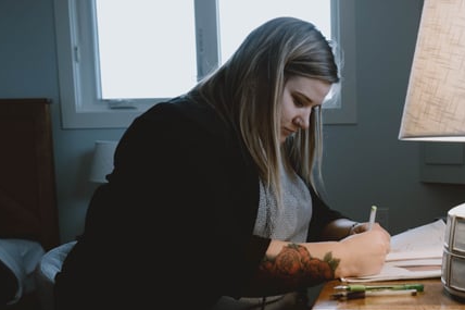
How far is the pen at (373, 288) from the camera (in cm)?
73.8
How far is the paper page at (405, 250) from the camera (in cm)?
96.8
